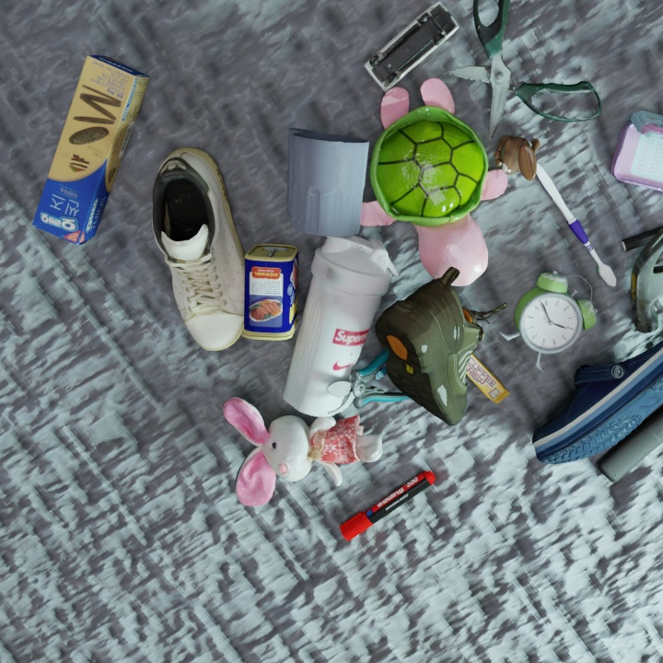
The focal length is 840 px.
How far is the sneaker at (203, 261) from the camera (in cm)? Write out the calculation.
Opposite edges: (174, 150), (230, 347)
True size parallel to the image plane ~ 23.5 cm
Size in the image = sqrt((230 - 174)**2 + (347 - 150)**2) = 205 px
Depth = focal length * true size / size in the image = 840 * 23.5 / 205 = 96.3 cm
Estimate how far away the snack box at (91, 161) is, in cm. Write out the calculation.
Opposite edges: (118, 62), (60, 237)
True size parallel to the image plane ~ 20.8 cm
Size in the image = sqrt((118 - 60)**2 + (237 - 62)**2) = 184 px
Depth = focal length * true size / size in the image = 840 * 20.8 / 184 = 95.0 cm
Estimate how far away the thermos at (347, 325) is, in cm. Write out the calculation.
Opposite edges: (360, 236), (320, 417)
True size parallel to the image plane ~ 22.3 cm
Size in the image = sqrt((360 - 320)**2 + (417 - 236)**2) = 185 px
Depth = focal length * true size / size in the image = 840 * 22.3 / 185 = 101.3 cm
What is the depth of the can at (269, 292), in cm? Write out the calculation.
Opposite edges: (272, 243), (269, 340)
True size parallel to the image plane ~ 11.4 cm
Size in the image = sqrt((272 - 269)**2 + (340 - 243)**2) = 97 px
Depth = focal length * true size / size in the image = 840 * 11.4 / 97 = 98.7 cm
